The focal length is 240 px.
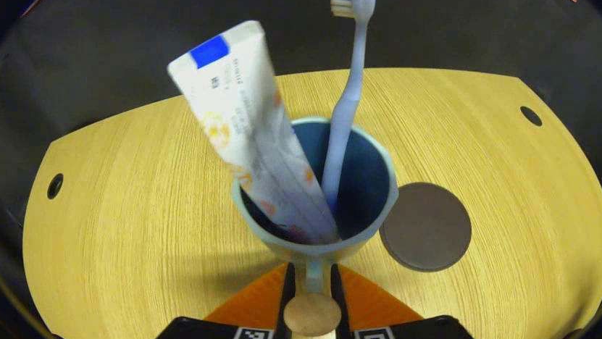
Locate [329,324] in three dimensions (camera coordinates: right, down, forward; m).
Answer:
(0.011, 0.072, 0.075)

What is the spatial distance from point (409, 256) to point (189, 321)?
204 millimetres

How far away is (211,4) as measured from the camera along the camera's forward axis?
17.8 cm

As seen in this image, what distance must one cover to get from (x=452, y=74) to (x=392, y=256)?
420 mm

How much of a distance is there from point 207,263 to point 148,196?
126 millimetres

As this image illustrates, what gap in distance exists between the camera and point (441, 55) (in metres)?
0.292

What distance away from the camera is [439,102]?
1.060 feet

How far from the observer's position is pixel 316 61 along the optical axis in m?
0.298

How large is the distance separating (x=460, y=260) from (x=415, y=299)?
0.234 feet

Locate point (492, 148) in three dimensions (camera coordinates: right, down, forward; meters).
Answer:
(0.302, -0.038, 0.271)

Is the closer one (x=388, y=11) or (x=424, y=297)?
(x=424, y=297)

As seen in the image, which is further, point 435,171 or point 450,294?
point 435,171

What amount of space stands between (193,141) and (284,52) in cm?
18.2

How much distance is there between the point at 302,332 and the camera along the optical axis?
0.241ft

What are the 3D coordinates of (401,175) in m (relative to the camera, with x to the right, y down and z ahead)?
(0.117, 0.008, 0.252)

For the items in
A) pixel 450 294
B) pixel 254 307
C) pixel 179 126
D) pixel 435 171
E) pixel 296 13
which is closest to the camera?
pixel 254 307

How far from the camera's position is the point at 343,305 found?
87 mm

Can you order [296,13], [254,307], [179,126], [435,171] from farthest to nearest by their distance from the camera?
[179,126]
[435,171]
[296,13]
[254,307]

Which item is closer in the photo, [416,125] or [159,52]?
[159,52]

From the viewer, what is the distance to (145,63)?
0.228 m

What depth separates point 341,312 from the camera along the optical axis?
0.082m

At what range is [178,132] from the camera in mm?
300

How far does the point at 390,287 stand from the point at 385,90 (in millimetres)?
315
